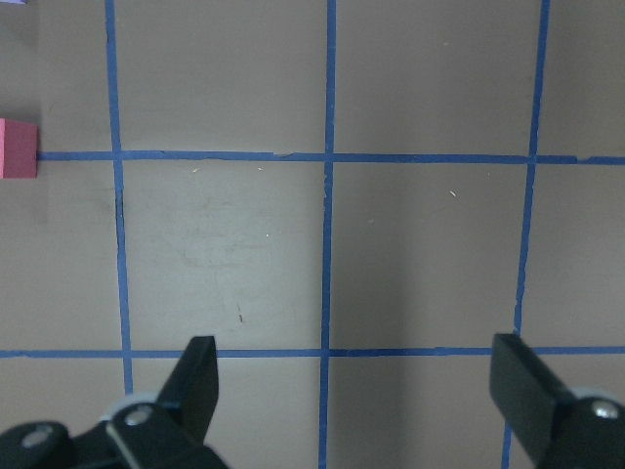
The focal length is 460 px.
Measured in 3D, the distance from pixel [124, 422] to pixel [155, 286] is 47.5 centimetres.
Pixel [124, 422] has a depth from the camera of 9.6 centimetres.
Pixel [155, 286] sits 54.5 centimetres from the camera.
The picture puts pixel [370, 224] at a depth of 54.3 centimetres.
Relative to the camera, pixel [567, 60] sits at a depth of 52.1 centimetres.
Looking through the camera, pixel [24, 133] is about 49.2 centimetres away.
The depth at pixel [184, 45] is 50.1 centimetres.
